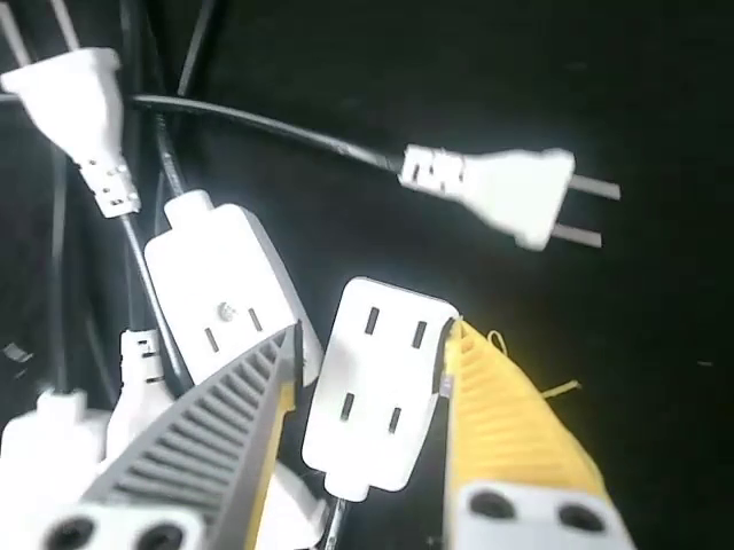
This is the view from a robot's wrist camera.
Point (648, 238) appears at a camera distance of 0.137m.
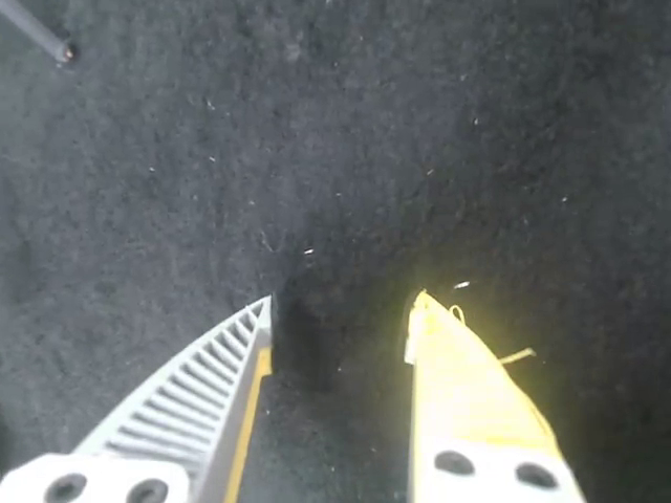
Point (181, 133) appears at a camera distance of 0.122m.
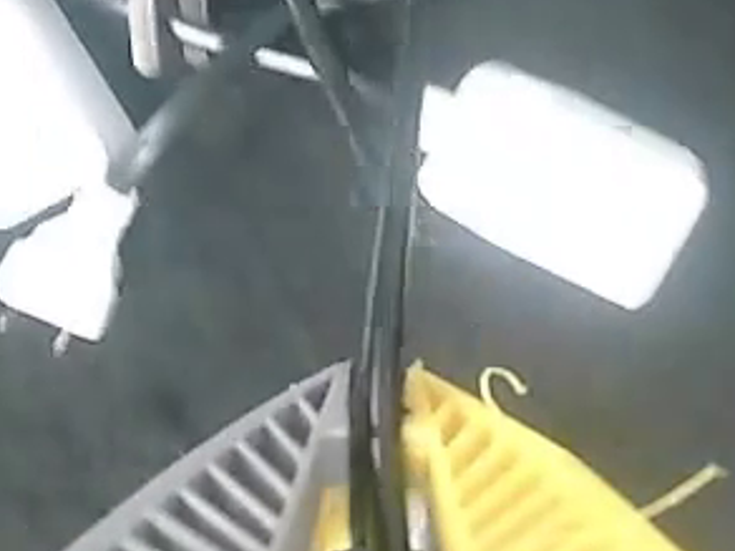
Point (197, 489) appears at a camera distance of 0.111m.
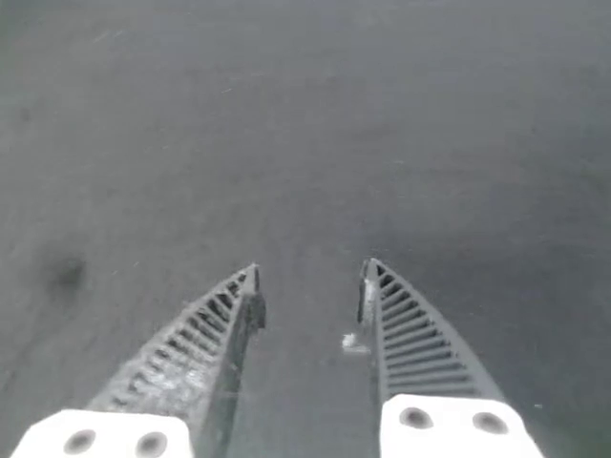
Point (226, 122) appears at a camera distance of 0.237m.
